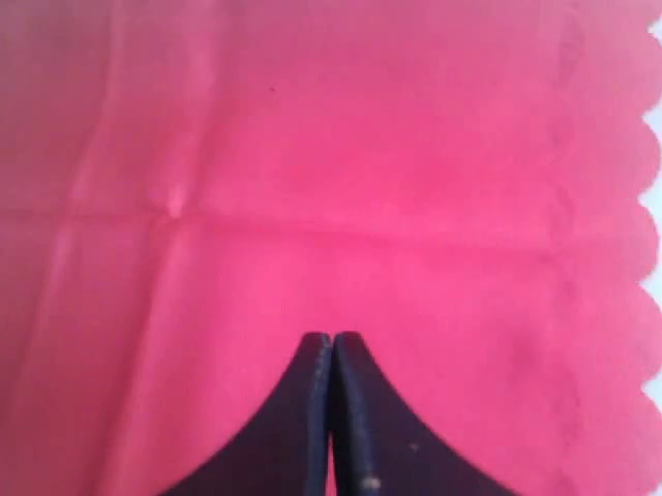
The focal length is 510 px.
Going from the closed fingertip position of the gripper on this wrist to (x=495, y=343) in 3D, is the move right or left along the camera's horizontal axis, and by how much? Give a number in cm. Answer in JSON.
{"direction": "right", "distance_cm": 6.4}

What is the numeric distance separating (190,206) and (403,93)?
0.113 m

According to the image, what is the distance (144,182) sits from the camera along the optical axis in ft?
0.818

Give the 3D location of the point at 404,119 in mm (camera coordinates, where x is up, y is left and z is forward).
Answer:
(50, -35, 234)

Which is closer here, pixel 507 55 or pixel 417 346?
pixel 417 346

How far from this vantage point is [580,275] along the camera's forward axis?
0.205 metres

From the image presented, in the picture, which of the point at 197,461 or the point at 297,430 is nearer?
the point at 297,430

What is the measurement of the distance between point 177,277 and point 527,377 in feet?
0.501

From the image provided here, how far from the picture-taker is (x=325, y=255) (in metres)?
0.223

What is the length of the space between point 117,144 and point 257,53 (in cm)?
8.4

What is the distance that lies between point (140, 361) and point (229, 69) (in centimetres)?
14.6

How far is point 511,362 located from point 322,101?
0.142 metres

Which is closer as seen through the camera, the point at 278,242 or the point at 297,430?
the point at 297,430

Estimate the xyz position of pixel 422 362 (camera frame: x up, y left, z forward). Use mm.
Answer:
(-54, -37, 204)

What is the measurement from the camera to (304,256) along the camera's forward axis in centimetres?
22.5

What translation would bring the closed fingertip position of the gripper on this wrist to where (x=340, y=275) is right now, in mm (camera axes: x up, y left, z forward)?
(13, -4, 99)

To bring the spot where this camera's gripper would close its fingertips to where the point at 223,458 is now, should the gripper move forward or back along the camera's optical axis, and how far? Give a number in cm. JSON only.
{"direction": "back", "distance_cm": 5.1}

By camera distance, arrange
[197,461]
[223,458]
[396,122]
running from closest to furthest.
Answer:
[223,458] < [197,461] < [396,122]

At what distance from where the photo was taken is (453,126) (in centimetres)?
22.9

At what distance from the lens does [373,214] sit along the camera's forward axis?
0.224 meters

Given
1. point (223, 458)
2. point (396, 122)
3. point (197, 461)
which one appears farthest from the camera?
point (396, 122)

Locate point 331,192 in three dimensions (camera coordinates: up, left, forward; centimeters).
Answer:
(1.6, -0.1, 23.1)

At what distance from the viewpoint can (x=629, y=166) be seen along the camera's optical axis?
21.5 cm

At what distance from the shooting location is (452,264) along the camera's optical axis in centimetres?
21.3

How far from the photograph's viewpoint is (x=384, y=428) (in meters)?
0.077

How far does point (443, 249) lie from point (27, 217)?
19.9 centimetres

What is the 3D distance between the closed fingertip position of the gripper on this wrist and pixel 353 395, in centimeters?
3.3
